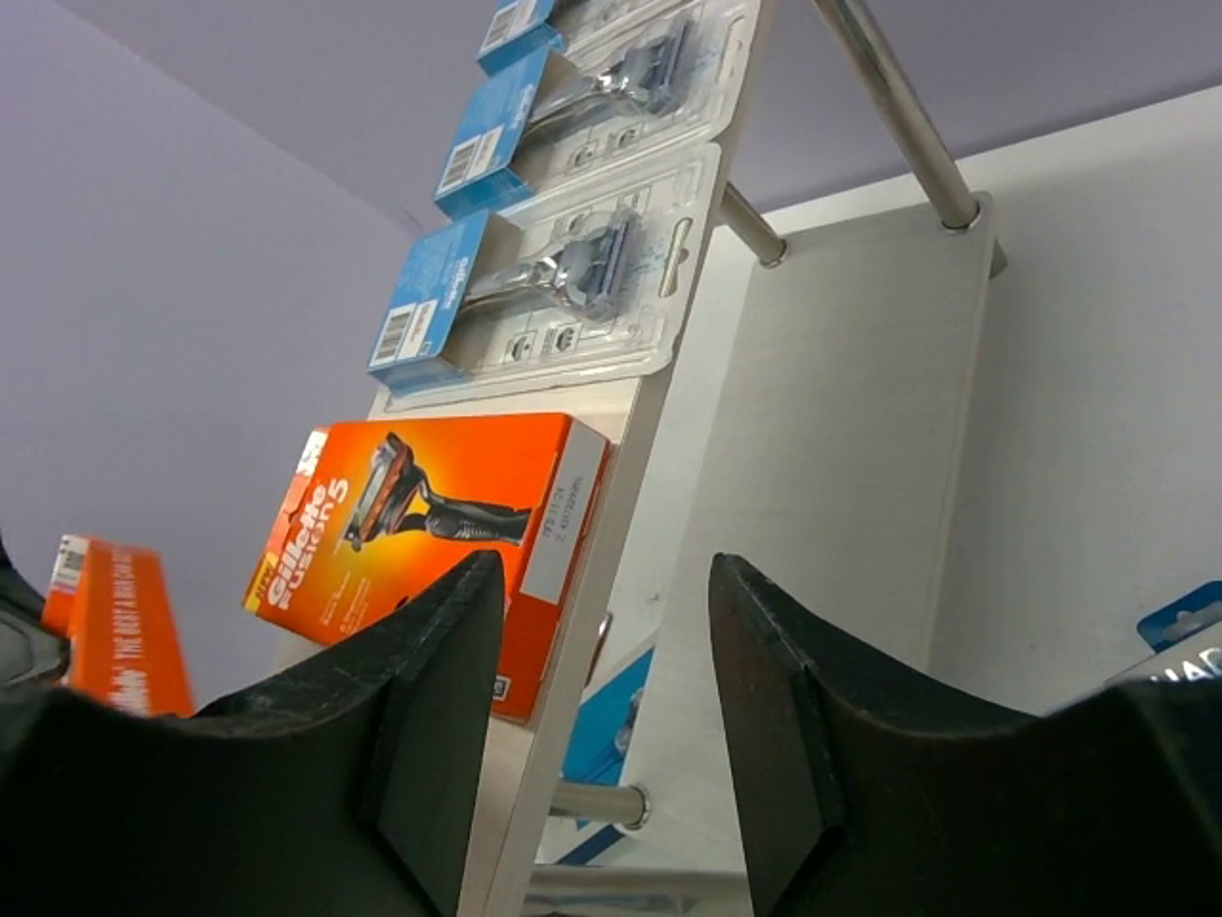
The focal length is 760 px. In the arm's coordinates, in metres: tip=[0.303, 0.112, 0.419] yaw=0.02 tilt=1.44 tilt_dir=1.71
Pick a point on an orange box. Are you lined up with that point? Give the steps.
Orange box: pixel (107, 602)
Where the gripper would land, going straight down: (1095, 772)
Gap right in the picture ≈ -0.174 m
Gap up in the picture ≈ 0.018 m
Picture right, in the arm's axes = (cos(yaw), sin(yaw)) = (cos(0.02), sin(0.02)) = (1.000, 0.020)
Picture up, in the arm's axes = (-sin(yaw), cos(yaw)) = (-0.020, 1.000)
Move = gap right × picture right + gap up × picture up = -0.174 × (1.000, 0.020) + 0.018 × (-0.020, 1.000) = (-0.174, 0.015) m
Target = tip + move = (0.303, 0.112) + (-0.174, 0.015) = (0.129, 0.127) m
Length of the move = √((-0.174)² + 0.015²) = 0.175 m
Lined up (within 0.02 m)? 0.175 ≥ 0.02, so no
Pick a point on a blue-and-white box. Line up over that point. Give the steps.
Blue-and-white box: pixel (409, 362)
Where the gripper would land, going straight down: (1095, 772)
Gap right in the picture ≈ -0.166 m
Gap up in the picture ≈ 0.158 m
Picture right, in the arm's axes = (cos(yaw), sin(yaw)) = (cos(0.02), sin(0.02)) = (1.000, 0.020)
Picture up, in the arm's axes = (-sin(yaw), cos(yaw)) = (-0.020, 1.000)
Move = gap right × picture right + gap up × picture up = -0.166 × (1.000, 0.020) + 0.158 × (-0.020, 1.000) = (-0.169, 0.155) m
Target = tip + move = (0.303, 0.112) + (-0.169, 0.155) = (0.134, 0.267) m
Length of the move = √((-0.169)² + 0.155²) = 0.229 m
Lined up before moving (within 0.02 m)? 0.229 ≥ 0.02, so no
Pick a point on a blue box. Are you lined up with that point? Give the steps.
Blue box: pixel (520, 29)
Where the gripper would land, going straight down: (1095, 772)
Gap right in the picture ≈ -0.104 m
Gap up in the picture ≈ 0.360 m
Picture right, in the arm's axes = (cos(yaw), sin(yaw)) = (cos(0.02), sin(0.02)) = (1.000, 0.020)
Picture up, in the arm's axes = (-sin(yaw), cos(yaw)) = (-0.020, 1.000)
Move = gap right × picture right + gap up × picture up = -0.104 × (1.000, 0.020) + 0.360 × (-0.020, 1.000) = (-0.111, 0.358) m
Target = tip + move = (0.303, 0.112) + (-0.111, 0.358) = (0.192, 0.470) m
Length of the move = √((-0.111)² + 0.358²) = 0.375 m
Lined up (within 0.02 m)? 0.375 ≥ 0.02, so no
